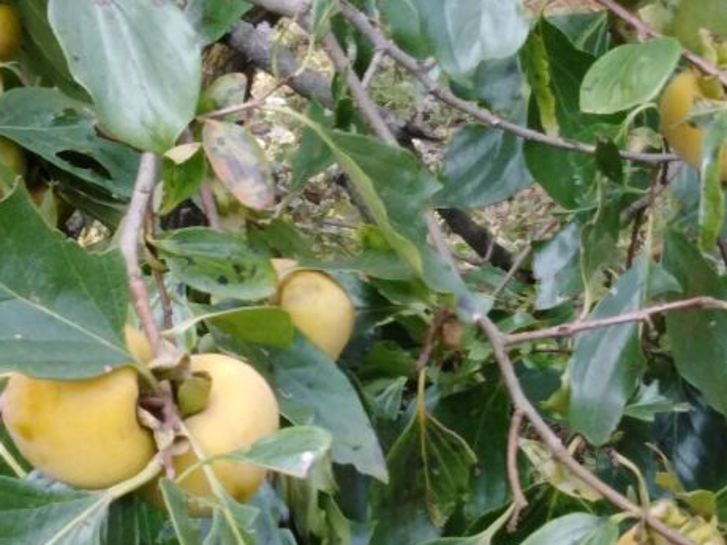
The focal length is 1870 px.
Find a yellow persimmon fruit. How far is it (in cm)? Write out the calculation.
Position in the image: (81, 424)
Edges: (7, 427), (150, 432)
Span in pixels = sqrt((150 - 7)**2 + (432 - 427)**2) = 143 px
True span ~ 5.1 cm
Depth = focal length * true span / span in pixels = 1870 * 5.1 / 143 = 66.7 cm
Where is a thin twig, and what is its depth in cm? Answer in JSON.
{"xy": [648, 32], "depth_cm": 85.3}
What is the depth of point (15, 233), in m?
0.686
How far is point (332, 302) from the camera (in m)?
0.823
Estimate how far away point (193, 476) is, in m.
0.673
